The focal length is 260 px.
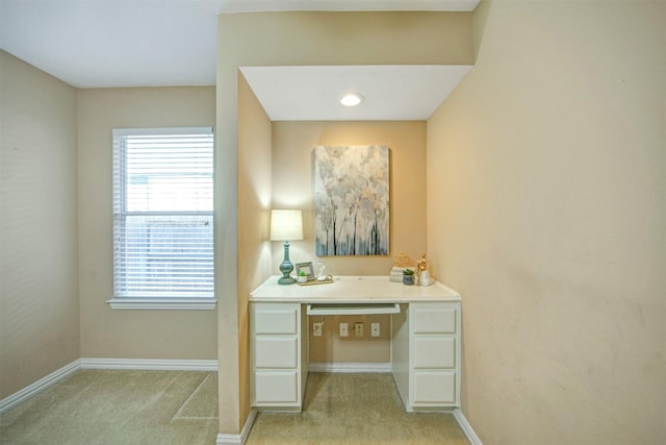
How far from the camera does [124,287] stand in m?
2.39

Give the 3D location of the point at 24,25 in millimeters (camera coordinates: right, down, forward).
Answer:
(-1987, -1267, 1669)

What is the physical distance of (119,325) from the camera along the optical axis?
2.39 meters

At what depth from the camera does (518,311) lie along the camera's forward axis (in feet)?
3.93

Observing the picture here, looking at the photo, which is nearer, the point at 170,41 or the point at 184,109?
the point at 170,41

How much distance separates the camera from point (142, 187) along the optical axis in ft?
7.84

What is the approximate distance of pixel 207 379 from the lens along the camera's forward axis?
226 cm

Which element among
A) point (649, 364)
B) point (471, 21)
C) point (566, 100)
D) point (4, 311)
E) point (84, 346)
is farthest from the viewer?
point (84, 346)

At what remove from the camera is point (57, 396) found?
2.02 metres

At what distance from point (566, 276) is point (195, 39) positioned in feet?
8.09

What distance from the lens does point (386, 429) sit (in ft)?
5.55

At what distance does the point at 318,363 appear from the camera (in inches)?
93.2

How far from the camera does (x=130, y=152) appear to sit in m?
2.39

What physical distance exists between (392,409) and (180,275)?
2.09 meters

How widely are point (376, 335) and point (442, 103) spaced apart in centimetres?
203

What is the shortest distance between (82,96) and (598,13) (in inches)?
140

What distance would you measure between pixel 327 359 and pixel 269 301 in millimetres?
1049

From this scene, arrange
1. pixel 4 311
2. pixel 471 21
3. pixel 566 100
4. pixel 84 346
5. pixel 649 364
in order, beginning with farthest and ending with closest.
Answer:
pixel 84 346 > pixel 4 311 > pixel 471 21 > pixel 566 100 > pixel 649 364

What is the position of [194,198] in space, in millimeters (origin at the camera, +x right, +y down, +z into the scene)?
(-1276, -220, 2381)

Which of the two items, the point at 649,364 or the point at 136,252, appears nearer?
the point at 649,364

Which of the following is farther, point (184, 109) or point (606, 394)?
point (184, 109)

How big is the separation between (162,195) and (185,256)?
1.99 feet

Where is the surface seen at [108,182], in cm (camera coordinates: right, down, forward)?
(-206, -36, 238)
